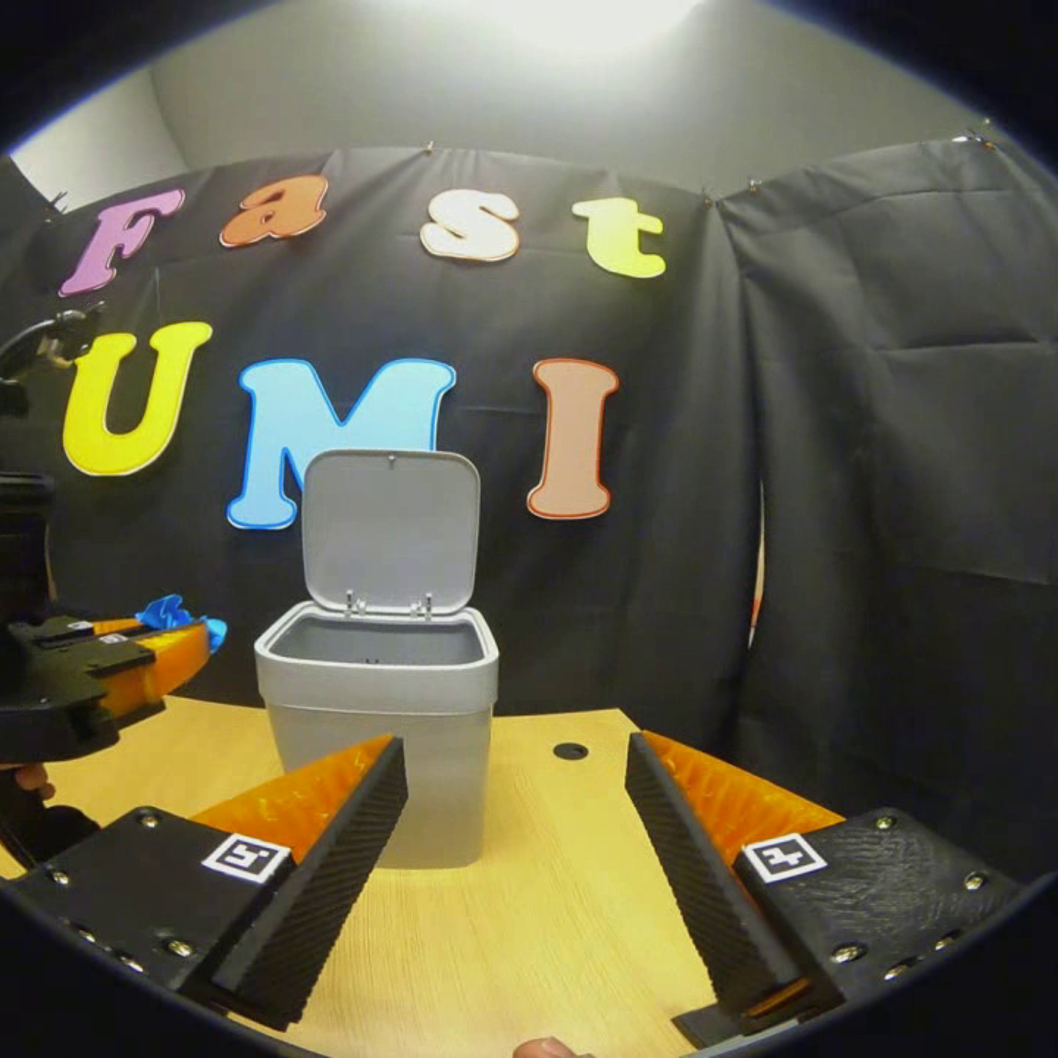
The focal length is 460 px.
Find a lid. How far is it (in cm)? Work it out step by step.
Pixel: (393, 501)
Opposite edges: (302, 527), (477, 535)
Size in pixels = √((477 − 302)² + (535 − 527)²) = 175 px
True size ≈ 18.8 cm
Depth = focal length × true size ÷ size in pixels = 460 × 18.8 ÷ 175 = 49.4 cm
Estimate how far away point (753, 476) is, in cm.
73.3
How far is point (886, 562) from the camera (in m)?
0.527
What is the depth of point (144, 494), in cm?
57.9
